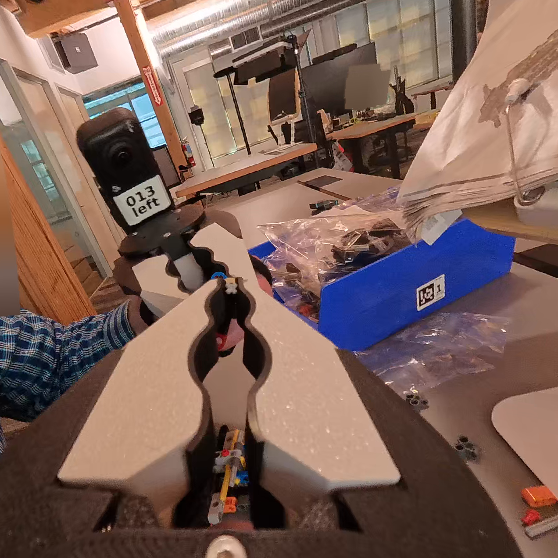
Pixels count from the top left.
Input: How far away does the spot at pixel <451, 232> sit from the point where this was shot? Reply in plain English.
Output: From the lens, the spot at pixel <451, 232> is about 16.0 inches away.
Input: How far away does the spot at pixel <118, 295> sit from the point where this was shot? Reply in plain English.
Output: From the lens, the spot at pixel <118, 295> is about 136.2 inches away.
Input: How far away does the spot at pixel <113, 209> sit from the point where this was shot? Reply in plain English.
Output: From the lens, the spot at pixel <113, 209> is about 10.4 inches away.
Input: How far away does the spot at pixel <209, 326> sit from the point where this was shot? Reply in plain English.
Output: From the lens, the spot at pixel <209, 326> is about 3.9 inches away.
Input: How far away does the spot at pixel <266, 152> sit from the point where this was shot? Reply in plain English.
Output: From the lens, the spot at pixel <266, 152> is about 94.7 inches away.
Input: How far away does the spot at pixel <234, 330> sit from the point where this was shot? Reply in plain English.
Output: From the lens, the spot at pixel <234, 330> is about 10.3 inches away.
